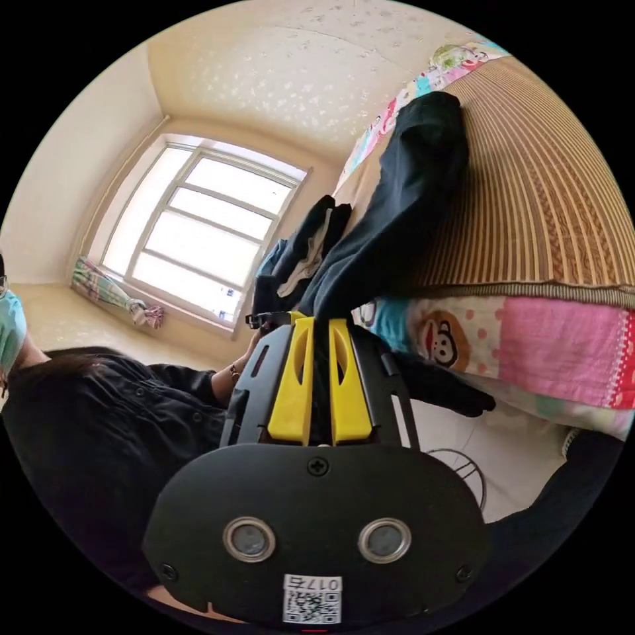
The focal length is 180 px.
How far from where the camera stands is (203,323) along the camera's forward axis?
1.574 m

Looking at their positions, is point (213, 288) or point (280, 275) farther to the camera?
point (213, 288)

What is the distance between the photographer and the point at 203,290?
5.501 feet

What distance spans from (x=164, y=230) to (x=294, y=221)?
4.857 feet

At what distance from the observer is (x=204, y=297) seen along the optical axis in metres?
1.684

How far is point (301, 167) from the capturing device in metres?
1.561

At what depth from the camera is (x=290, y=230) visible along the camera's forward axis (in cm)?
163.5

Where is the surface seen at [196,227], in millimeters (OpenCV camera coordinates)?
(-1273, -1035, 1592)

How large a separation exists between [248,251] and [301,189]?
33.20 inches

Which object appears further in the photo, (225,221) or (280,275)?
(225,221)

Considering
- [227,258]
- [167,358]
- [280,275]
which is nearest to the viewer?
[280,275]

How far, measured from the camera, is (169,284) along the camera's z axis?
5.158ft

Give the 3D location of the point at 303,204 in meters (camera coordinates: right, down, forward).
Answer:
(-0.111, -1.191, 1.623)

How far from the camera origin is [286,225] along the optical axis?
161.8cm

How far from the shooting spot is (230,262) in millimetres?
1739

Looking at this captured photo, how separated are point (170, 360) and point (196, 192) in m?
1.816

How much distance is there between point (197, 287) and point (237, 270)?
0.463 m

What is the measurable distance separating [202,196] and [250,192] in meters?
0.564

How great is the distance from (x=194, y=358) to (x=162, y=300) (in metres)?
0.696

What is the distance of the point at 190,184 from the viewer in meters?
1.477

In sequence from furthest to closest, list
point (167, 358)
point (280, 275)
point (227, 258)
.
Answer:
1. point (227, 258)
2. point (167, 358)
3. point (280, 275)

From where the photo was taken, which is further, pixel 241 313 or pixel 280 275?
pixel 241 313

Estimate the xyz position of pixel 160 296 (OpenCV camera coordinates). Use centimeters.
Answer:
(-162.1, -28.2, 152.5)
